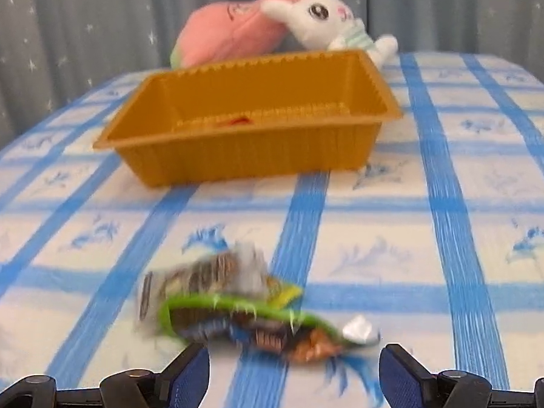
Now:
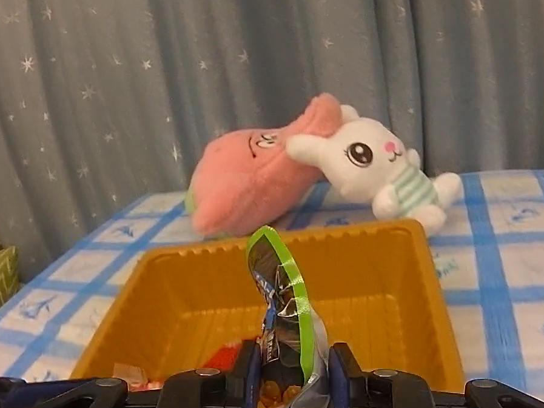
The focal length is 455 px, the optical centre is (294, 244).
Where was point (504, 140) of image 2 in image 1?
[436, 32]
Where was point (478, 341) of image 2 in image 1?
[411, 129]
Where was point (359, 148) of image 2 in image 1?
[319, 8]
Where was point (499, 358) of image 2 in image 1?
[427, 136]
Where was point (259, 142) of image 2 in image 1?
[236, 9]
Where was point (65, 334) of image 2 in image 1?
[70, 151]
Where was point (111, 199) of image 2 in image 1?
[86, 83]
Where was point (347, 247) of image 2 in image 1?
[310, 66]
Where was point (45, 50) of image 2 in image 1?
out of view
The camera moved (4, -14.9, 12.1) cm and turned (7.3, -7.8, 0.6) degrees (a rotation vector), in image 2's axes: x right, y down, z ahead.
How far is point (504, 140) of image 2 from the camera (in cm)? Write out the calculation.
Match in image 1: (436, 32)
Lens distortion: too large to triangulate
Depth by eye ≈ 64.1 cm
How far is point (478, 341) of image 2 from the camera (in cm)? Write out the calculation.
Match in image 1: (411, 129)
Lens distortion: too large to triangulate
Depth by eye ≈ 34.9 cm
